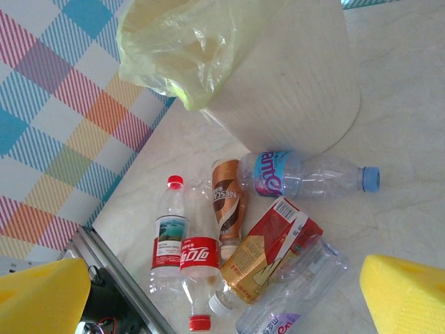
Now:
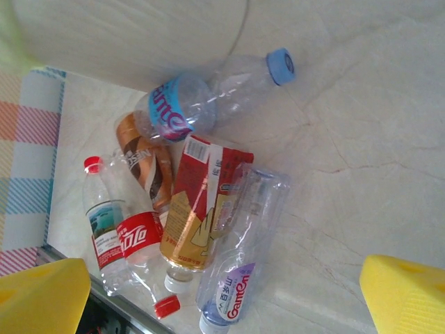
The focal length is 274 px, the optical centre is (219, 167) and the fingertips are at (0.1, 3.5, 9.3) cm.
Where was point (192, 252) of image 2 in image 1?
[249, 285]
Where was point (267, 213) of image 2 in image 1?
[318, 282]
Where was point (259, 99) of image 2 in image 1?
[341, 194]
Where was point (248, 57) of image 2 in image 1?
[346, 162]
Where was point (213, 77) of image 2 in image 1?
[306, 161]
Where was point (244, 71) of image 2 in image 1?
[338, 170]
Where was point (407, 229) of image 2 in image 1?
out of view
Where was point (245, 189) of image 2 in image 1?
[307, 255]
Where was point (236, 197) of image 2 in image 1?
[298, 259]
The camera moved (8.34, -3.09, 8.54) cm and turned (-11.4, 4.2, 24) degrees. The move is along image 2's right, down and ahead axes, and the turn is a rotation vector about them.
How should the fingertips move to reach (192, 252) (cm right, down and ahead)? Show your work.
Match in image 1: (249, 285)
Lens distortion: small
With the camera's turn undone = (249, 285) rotated by (11.4, -4.2, -24) degrees = (260, 209)
Parallax in x = 260 - 192 = 68 px
Pixels from centre = 260 - 219 = 41 px
Depth = (focal length × move right - pixels from centre × move ahead) / parallax = (274 × 8.34 - 41 × 8.54) / 68 = (2285.16 - 350.14) / 68 = 1935.02 / 68 = 28.5 cm
Right of the camera = (x - centre x) × depth / focal length = (192 - 219) × 28.5 / 274 = -2.8 cm
Down from the camera = (y - centre y) × depth / focal length = (252 - 167) × 28.5 / 274 = 8.8 cm
From the fingertips = (right, down, depth) - fingertips = (-2.8, 8.8, 28.5) - (0.1, 3.5, 9.3) = (-2.9, 5.3, 19.2) cm
Between the fingers? no
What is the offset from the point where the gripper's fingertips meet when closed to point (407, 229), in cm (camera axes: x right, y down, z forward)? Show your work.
Match in image 1: out of view, so can't triangulate
Estimated depth ≈ 21.3 cm
Right of the camera ≈ 14.8 cm
Down from the camera ≈ 4.9 cm
From the fingertips = (right, down, depth) - fingertips = (14.8, 4.9, 21.3) - (0.1, 3.5, 9.3) = (14.7, 1.4, 12.0) cm
Between the fingers? no
